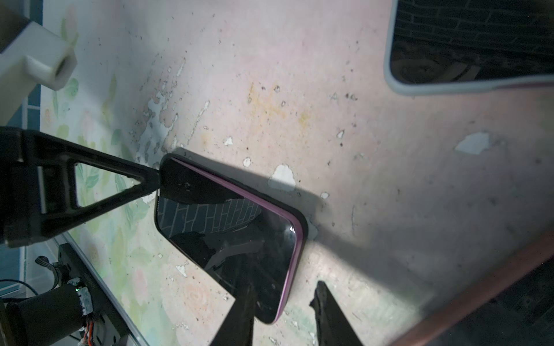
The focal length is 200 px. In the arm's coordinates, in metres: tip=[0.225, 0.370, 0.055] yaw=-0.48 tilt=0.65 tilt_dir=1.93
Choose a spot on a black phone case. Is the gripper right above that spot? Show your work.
Black phone case: at (302, 220)
Spot straight below the gripper: (309, 258)
Gap right in the picture ≈ -0.003 m
Gap up in the picture ≈ 0.025 m
Picture right, in the arm's axes = (cos(yaw), sin(yaw)) = (cos(-0.48), sin(-0.48)) = (0.887, -0.462)
Picture up, in the arm's axes = (-sin(yaw), cos(yaw)) = (0.462, 0.887)
Move = gap right * picture right + gap up * picture up = -0.003 * (0.887, -0.462) + 0.025 * (0.462, 0.887) = (0.009, 0.024) m
Target = tip + move = (0.225, 0.370) + (0.009, 0.024) = (0.234, 0.394) m
Length of the move = sqrt(0.009^2 + 0.024^2) = 0.026 m
Lined up (within 0.02 m)? 0.026 >= 0.02, so no
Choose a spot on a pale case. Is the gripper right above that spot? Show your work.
Pale case: at (479, 45)
Spot straight below the gripper: (309, 258)
Gap right in the picture ≈ 0.076 m
Gap up in the picture ≈ 0.103 m
Picture right, in the arm's axes = (cos(yaw), sin(yaw)) = (cos(-0.48), sin(-0.48)) = (0.887, -0.462)
Picture up, in the arm's axes = (-sin(yaw), cos(yaw)) = (0.462, 0.887)
Move = gap right * picture right + gap up * picture up = 0.076 * (0.887, -0.462) + 0.103 * (0.462, 0.887) = (0.115, 0.056) m
Target = tip + move = (0.225, 0.370) + (0.115, 0.056) = (0.340, 0.426) m
Length of the move = sqrt(0.115^2 + 0.056^2) = 0.128 m
Lined up (within 0.02 m)? 0.128 >= 0.02, so no
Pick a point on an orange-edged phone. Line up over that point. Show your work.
Orange-edged phone: at (512, 304)
Spot straight below the gripper: (309, 258)
Gap right in the picture ≈ 0.092 m
Gap up in the picture ≈ 0.003 m
Picture right, in the arm's axes = (cos(yaw), sin(yaw)) = (cos(-0.48), sin(-0.48)) = (0.887, -0.462)
Picture up, in the arm's axes = (-sin(yaw), cos(yaw)) = (0.462, 0.887)
Move = gap right * picture right + gap up * picture up = 0.092 * (0.887, -0.462) + 0.003 * (0.462, 0.887) = (0.083, -0.040) m
Target = tip + move = (0.225, 0.370) + (0.083, -0.040) = (0.308, 0.330) m
Length of the move = sqrt(0.083^2 + (-0.040)^2) = 0.092 m
Lined up already (within 0.02 m)? 0.092 >= 0.02, so no
